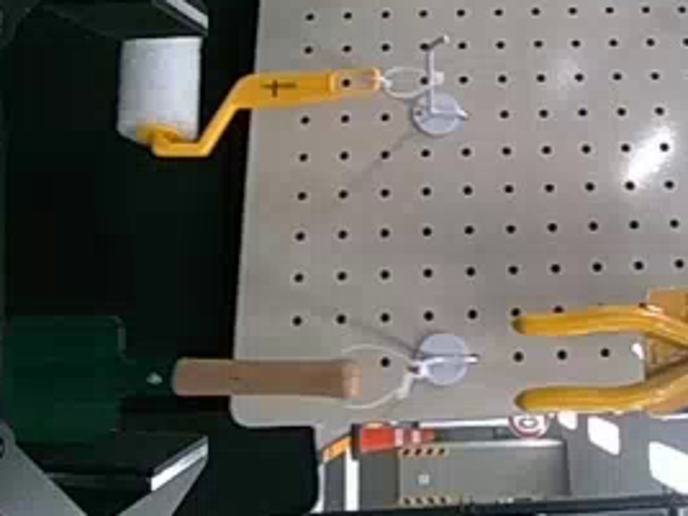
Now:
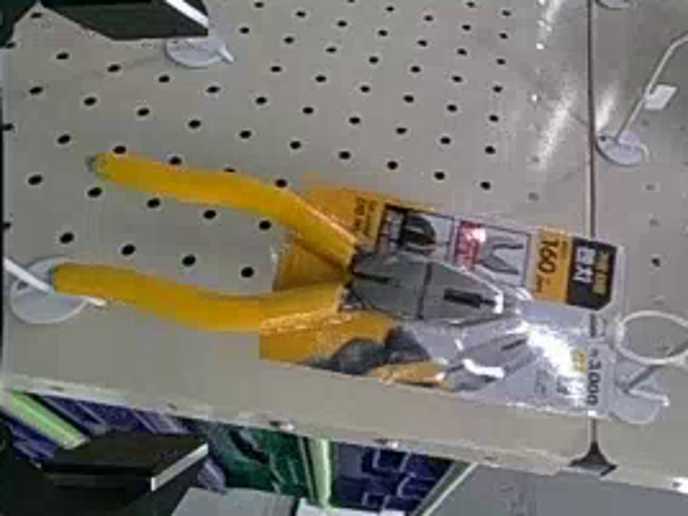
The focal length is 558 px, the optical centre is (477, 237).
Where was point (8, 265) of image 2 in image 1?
[430, 360]
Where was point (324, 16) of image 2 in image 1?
[521, 41]
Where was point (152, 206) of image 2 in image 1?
[469, 272]
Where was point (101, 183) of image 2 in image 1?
[428, 264]
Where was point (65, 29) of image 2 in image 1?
[332, 127]
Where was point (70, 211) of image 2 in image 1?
[420, 293]
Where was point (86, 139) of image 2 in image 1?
[399, 229]
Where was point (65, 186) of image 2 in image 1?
[406, 273]
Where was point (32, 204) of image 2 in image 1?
[393, 294]
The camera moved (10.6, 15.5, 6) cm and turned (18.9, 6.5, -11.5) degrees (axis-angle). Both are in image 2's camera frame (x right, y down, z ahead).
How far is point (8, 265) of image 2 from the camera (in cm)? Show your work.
In image 1: (430, 360)
Lens distortion: small
With the camera's turn undone = (430, 360) rotated by (-18.9, -6.5, 11.5) degrees = (306, 559)
Parallax in x = 306 - 8 = 298 px
Pixels from centre = 306 - 477 = -171 px
Depth = (focal length * move right - pixels from centre * move ahead) / parallax = (558 * 10.6 - (-171) * 6) / 298 = (5914.8 - (-1026)) / 298 = 6940.8 / 298 = 23.3 cm
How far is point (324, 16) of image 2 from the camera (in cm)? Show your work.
In image 1: (521, 41)
Lens distortion: small
With the camera's turn undone = (521, 41) rotated by (-18.9, -6.5, 11.5) degrees = (475, 238)
Parallax in y = 238 - 16 = 222 px
Pixels from centre = 238 - 237 = 1 px
Depth = (focal length * move down - pixels from centre * move ahead) / parallax = (558 * 15.5 - 1 * 6) / 222 = (8649 - 6) / 222 = 8643 / 222 = 38.9 cm
